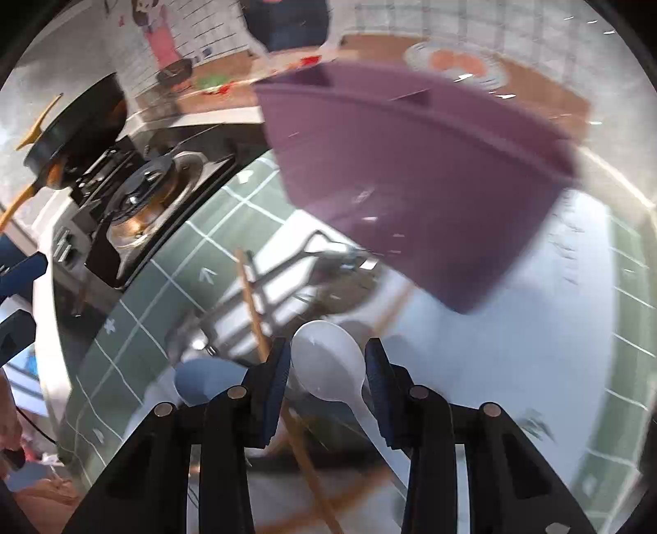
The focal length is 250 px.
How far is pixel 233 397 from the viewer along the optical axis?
7.2cm

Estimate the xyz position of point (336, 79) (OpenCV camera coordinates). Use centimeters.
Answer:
(0.7, -15.7, 15.3)

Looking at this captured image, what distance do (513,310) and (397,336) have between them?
0.086m

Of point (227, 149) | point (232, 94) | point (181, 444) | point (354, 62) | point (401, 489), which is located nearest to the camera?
point (181, 444)

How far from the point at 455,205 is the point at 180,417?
0.133m

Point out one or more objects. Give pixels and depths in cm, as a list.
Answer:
- white spoon [329,364]: 14.3 cm
- purple utensil holder [411,176]: 10.2 cm
- wooden chopstick [257,316]: 16.2 cm

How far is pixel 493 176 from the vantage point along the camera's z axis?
0.072m

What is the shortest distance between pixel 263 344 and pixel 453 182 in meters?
0.136

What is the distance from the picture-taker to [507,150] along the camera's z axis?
6.1cm

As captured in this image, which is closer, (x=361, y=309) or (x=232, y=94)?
(x=361, y=309)

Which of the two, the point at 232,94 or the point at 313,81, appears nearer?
the point at 313,81

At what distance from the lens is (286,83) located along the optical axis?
0.461ft

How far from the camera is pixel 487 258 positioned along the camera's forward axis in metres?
0.103

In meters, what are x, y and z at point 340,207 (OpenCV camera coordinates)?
(0.009, -0.047, 0.163)

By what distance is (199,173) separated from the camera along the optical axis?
0.254 meters

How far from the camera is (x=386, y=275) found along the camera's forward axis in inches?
6.56

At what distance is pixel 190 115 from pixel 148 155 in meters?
0.175

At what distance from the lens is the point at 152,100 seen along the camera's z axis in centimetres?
49.5
